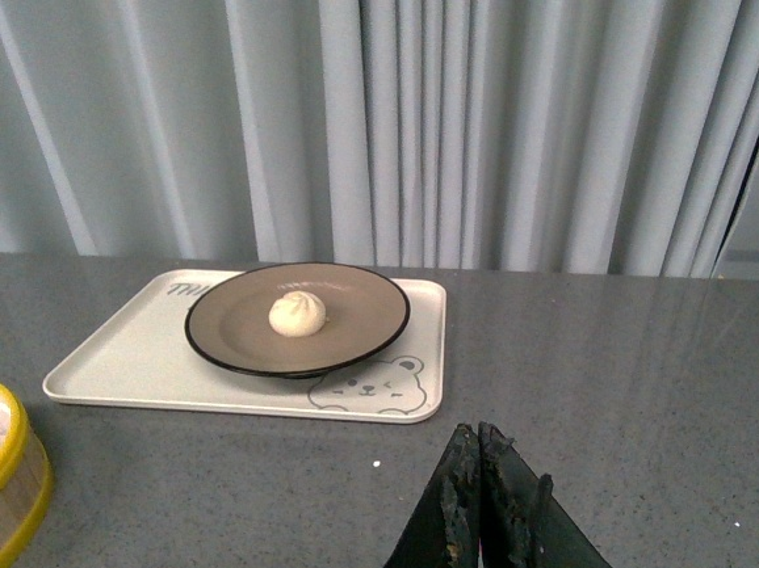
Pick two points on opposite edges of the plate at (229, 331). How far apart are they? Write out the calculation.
Actual size ~ 22.0 cm
Edge pixels: (185, 320), (407, 320)
Size in the image = 407 - 185 = 222 px
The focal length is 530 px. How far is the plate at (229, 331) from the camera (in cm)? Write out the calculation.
Distance = focal length * actual size / size in the image = 530 * 22.0 / 222 = 52.5 cm
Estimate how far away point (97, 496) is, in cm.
38.0
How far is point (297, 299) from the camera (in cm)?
53.6
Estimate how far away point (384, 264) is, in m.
0.74
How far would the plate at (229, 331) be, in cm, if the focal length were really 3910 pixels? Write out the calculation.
Distance = focal length * actual size / size in the image = 3910 * 22.0 / 222 = 387.5 cm
